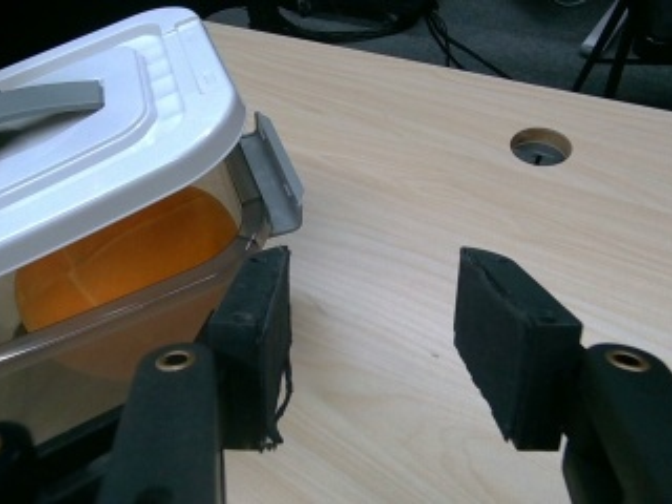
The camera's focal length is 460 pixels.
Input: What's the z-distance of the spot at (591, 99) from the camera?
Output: Roughly 16.5 inches.
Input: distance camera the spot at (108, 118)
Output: Roughly 7.9 inches.
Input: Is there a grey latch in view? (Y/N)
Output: Y.
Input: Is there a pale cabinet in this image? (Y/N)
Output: N.
